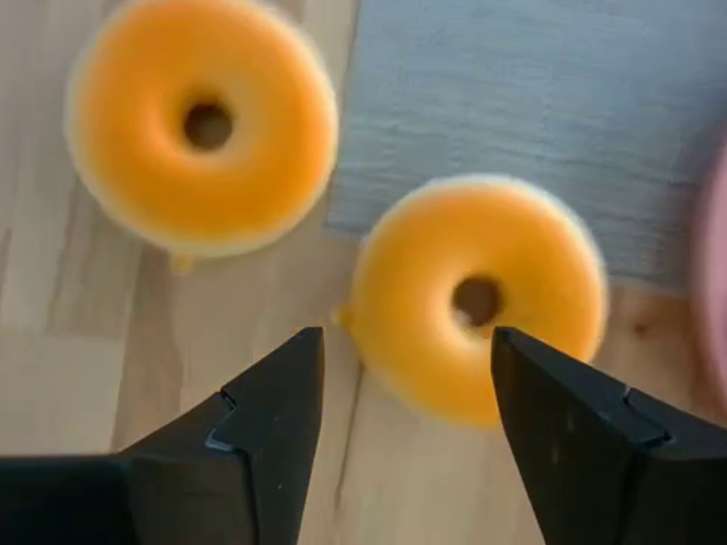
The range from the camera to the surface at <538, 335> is 5.5 inches.
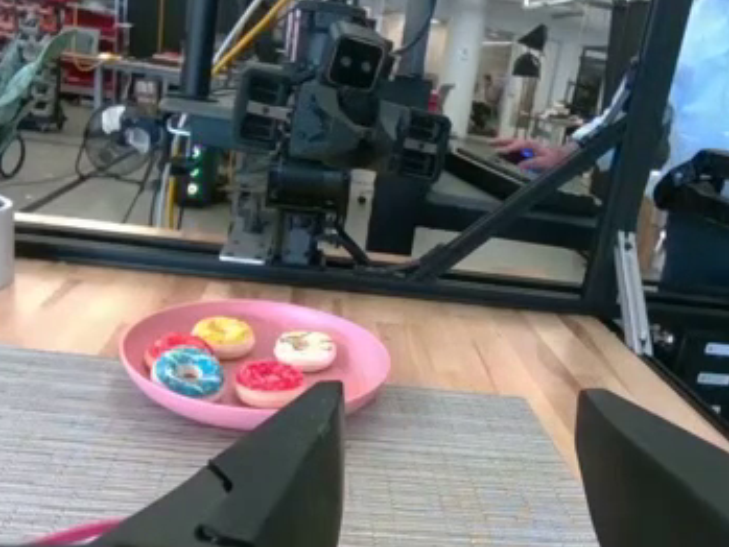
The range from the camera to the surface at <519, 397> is 22.5 inches.
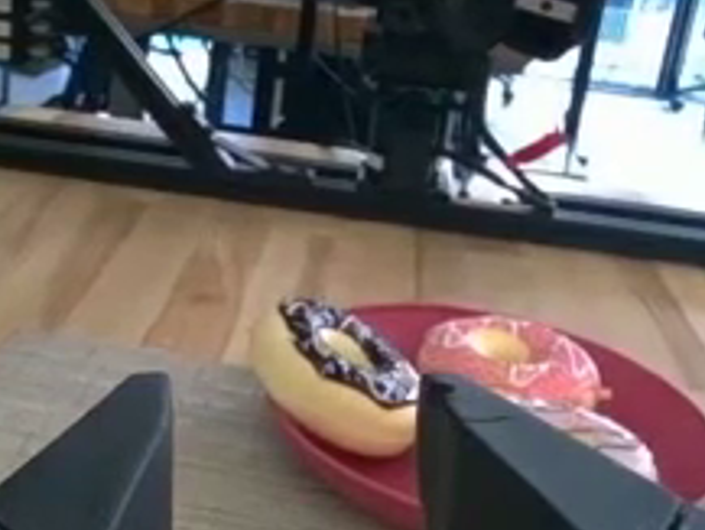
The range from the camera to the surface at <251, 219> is 29.0 inches.
